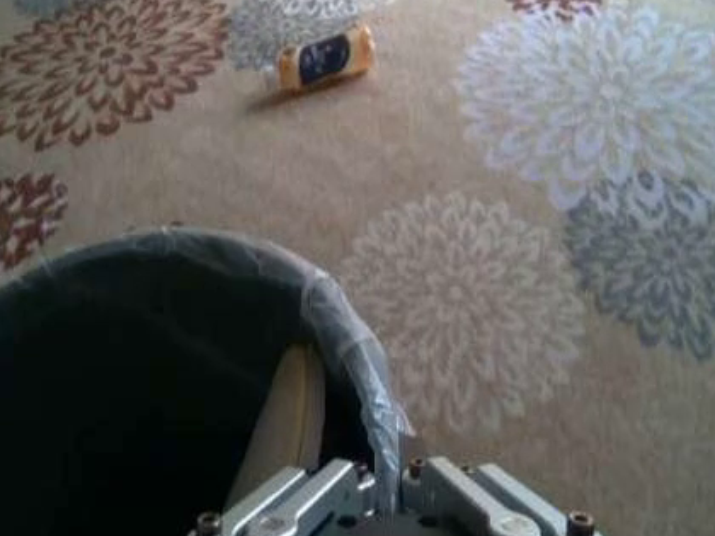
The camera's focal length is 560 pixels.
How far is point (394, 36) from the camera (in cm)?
120.7
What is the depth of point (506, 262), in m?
0.795
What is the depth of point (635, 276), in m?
0.762
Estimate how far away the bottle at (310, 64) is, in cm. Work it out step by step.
Real size ≈ 19.3 cm
Edges: (277, 75), (373, 45)
Apparent size = √((373 − 277)² + (75 − 45)²) = 101 px
Depth = focal length × real size ÷ apparent size = 560 × 19.3 ÷ 101 = 107.0 cm
